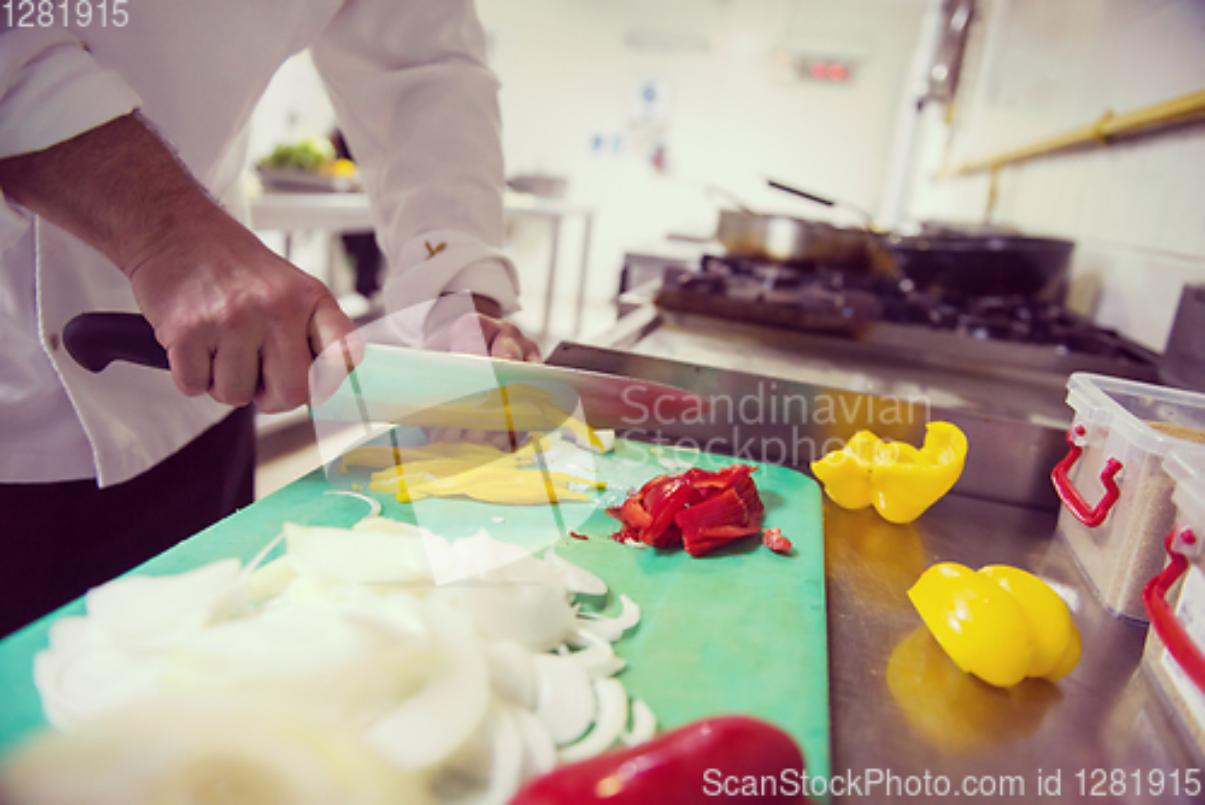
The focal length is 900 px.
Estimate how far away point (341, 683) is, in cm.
33.7
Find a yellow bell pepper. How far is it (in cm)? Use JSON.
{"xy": [998, 623], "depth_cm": 40.5}
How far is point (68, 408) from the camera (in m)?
0.586
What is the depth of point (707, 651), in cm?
42.7
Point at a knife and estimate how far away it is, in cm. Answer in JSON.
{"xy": [425, 382], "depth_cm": 52.9}
